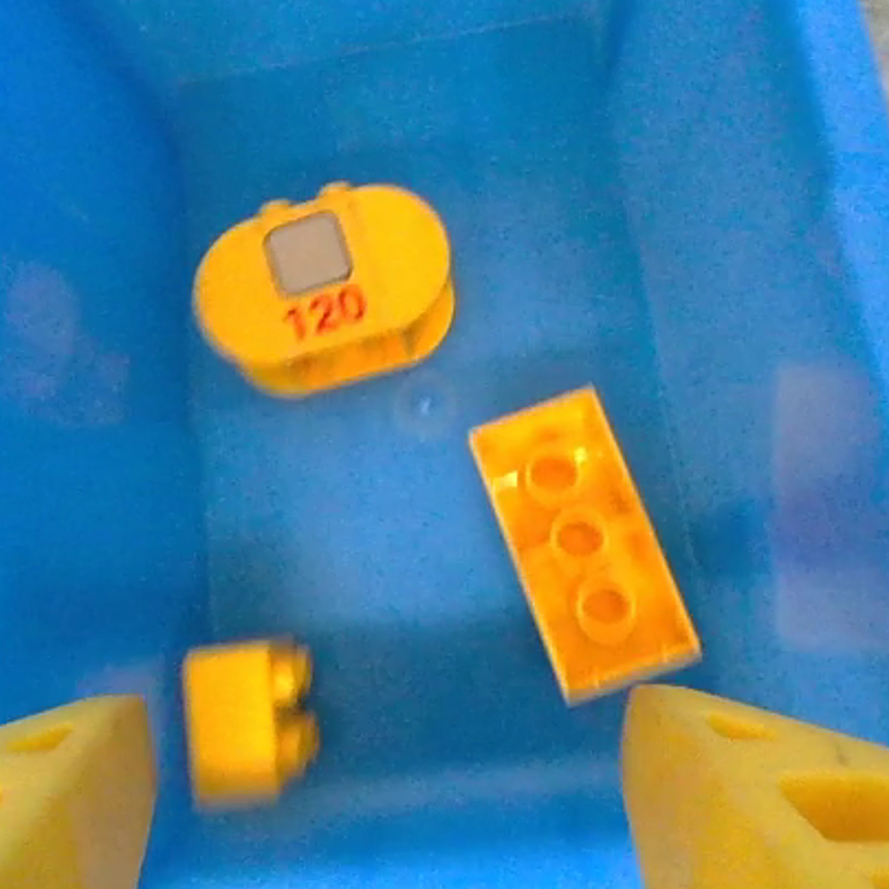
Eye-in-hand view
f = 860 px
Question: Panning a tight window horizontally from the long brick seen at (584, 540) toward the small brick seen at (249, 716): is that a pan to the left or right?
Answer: Left

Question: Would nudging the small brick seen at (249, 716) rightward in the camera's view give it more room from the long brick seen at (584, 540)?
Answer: No

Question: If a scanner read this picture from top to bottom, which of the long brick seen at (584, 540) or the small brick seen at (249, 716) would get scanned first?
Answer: The long brick

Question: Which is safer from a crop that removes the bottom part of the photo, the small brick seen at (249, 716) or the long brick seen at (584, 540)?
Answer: The long brick

